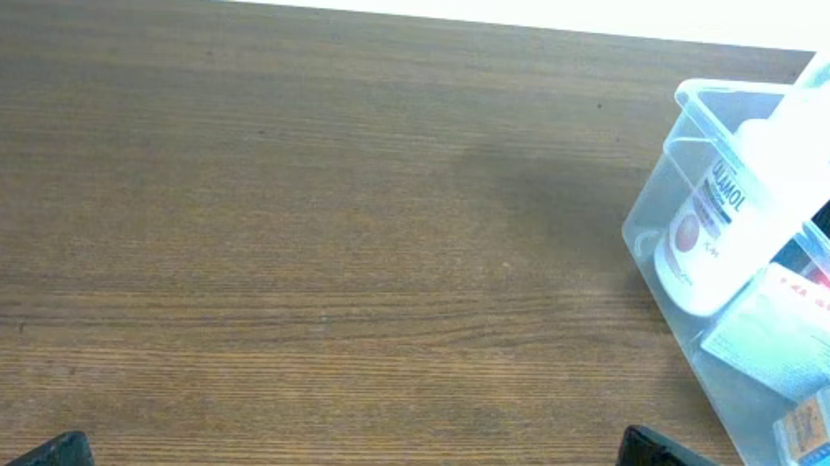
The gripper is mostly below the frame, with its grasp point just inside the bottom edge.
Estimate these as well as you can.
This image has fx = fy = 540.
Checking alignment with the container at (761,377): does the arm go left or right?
right
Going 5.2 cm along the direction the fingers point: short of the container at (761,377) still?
yes
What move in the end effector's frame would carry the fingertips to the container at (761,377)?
17.8 cm right, then 7.4 cm down, then 12.0 cm forward
